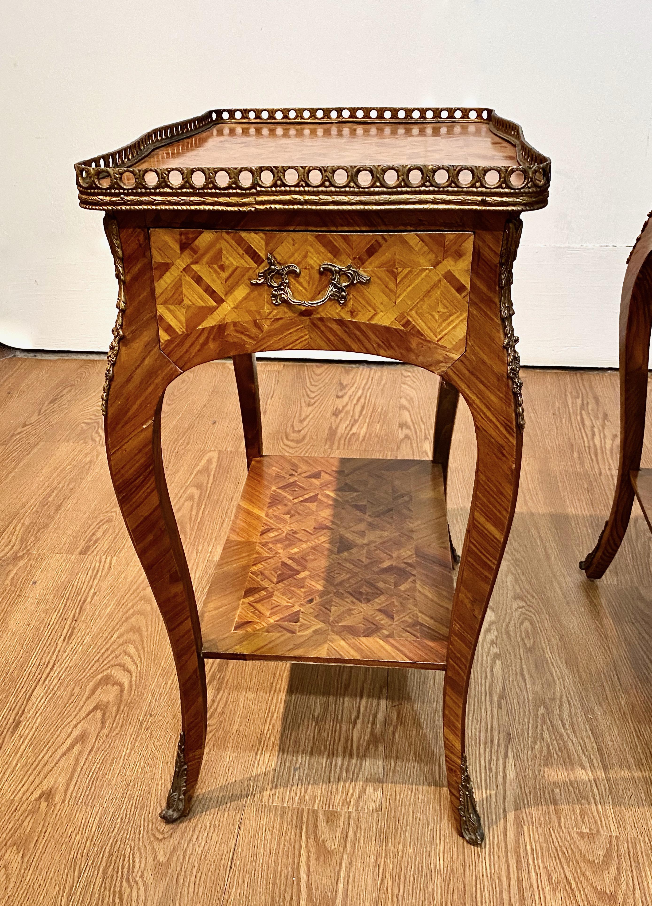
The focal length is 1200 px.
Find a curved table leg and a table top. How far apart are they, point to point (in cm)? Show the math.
Curved table leg: at (489, 491), depth ~ 104.5 cm
Table top: at (322, 161), depth ~ 108.0 cm
Offset in the image plane ~ 32.9 cm
Depth offset = 108.0 - 104.5 = 3.5 cm
Total distance = sqrt(offset in the image plane**2 + depth offset**2) = sqrt(32.9**2 + 3.5**2) = 33.1 cm
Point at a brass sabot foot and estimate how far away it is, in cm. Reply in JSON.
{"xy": [177, 787], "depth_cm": 121.2}
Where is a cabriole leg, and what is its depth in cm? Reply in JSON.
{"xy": [152, 495], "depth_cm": 107.6}
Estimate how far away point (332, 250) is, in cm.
97.4
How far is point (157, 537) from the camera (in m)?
1.10
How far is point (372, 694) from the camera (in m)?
1.38
